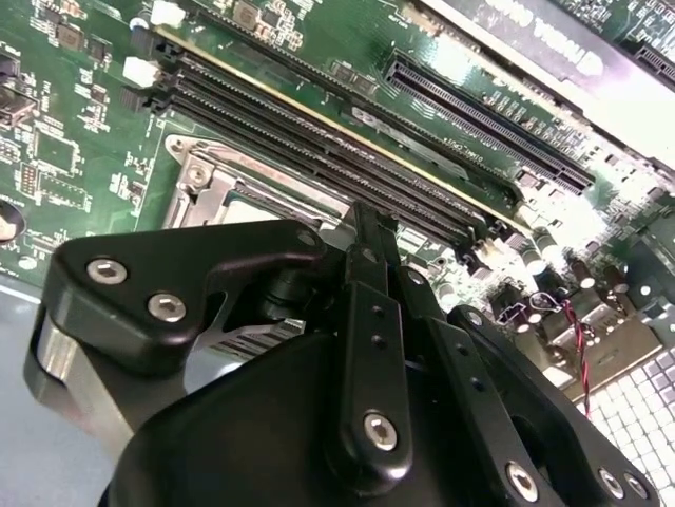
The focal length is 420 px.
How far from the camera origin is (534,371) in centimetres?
10.4

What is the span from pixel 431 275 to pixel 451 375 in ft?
0.394

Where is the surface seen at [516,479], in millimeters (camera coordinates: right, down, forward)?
(28, 35, 64)

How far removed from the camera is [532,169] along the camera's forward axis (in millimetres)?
155

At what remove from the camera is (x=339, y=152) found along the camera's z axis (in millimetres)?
160

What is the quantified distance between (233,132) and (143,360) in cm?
11.2

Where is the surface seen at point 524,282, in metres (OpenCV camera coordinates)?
(0.091, 0.015, 0.200)

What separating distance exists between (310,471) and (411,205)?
13.3cm

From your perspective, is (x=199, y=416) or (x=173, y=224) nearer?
(x=199, y=416)

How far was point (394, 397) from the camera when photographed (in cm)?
7.1

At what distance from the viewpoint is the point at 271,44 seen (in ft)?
0.470

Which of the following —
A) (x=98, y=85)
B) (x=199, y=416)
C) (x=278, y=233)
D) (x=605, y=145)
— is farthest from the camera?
(x=98, y=85)

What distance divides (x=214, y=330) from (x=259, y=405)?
3.4cm

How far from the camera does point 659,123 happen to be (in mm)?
84

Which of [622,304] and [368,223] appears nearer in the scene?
[368,223]

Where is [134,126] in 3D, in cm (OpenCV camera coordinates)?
(-8.0, -5.0, 16.4)

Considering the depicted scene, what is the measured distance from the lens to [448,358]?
0.088 meters

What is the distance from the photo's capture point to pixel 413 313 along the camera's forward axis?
0.108m

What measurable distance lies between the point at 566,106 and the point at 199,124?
12.5 cm

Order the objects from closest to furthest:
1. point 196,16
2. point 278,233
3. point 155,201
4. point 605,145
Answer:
point 605,145
point 278,233
point 196,16
point 155,201

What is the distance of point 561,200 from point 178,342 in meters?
0.163

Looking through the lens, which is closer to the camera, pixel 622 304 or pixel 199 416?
pixel 199 416

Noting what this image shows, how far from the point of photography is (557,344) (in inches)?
8.00
